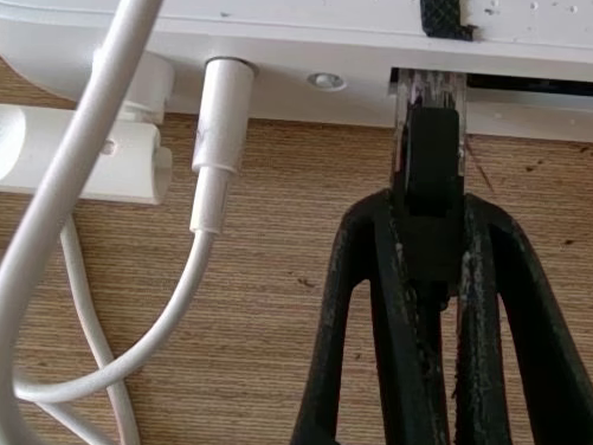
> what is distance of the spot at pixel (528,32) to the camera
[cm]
11.7
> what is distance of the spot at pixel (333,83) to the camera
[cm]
13.4
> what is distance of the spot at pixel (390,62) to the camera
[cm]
12.4
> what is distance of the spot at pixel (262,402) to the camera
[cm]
13.8
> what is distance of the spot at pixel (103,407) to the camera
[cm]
14.0
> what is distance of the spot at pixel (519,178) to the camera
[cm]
14.7
